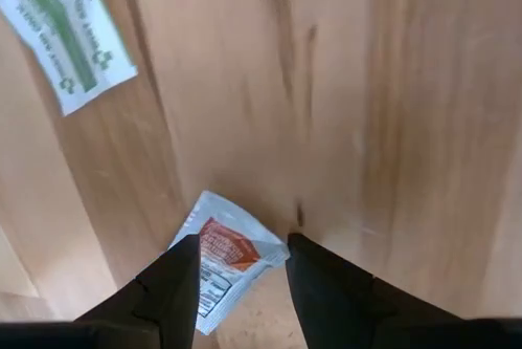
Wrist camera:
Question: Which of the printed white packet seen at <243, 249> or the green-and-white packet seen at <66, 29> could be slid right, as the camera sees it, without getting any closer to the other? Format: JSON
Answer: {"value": "the printed white packet"}

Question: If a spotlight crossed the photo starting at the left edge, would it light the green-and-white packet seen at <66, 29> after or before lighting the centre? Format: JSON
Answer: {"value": "before"}

